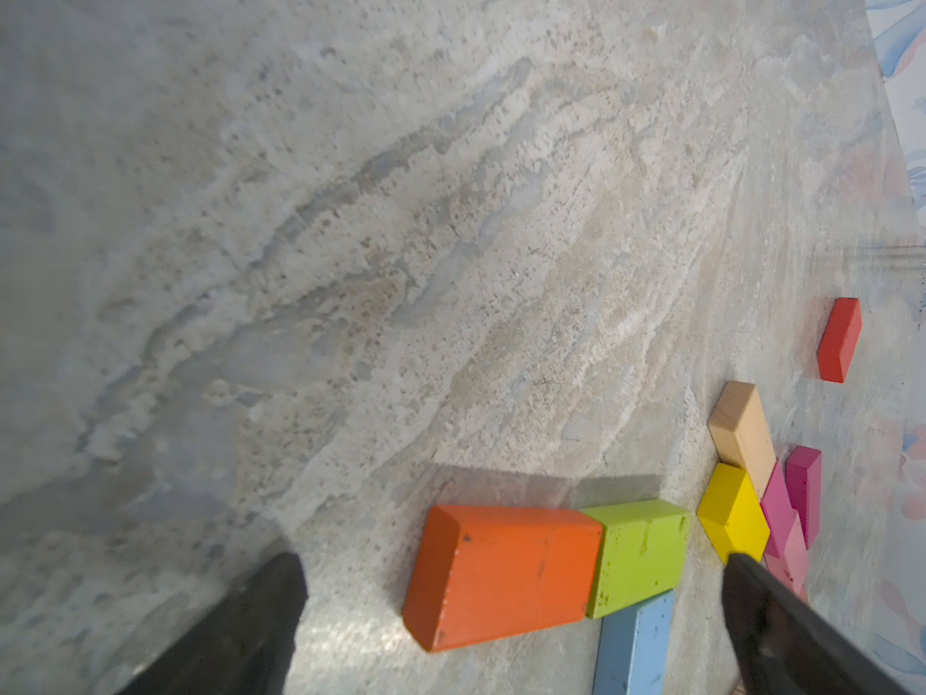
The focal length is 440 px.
[request] How far should the end effector advance along its axis to be level with the orange block near (494, 554)?
[reply] 1.4 cm
[request] Please report the left/right offset of the orange block near (494, 554) from the gripper.
[reply] left by 0.5 cm
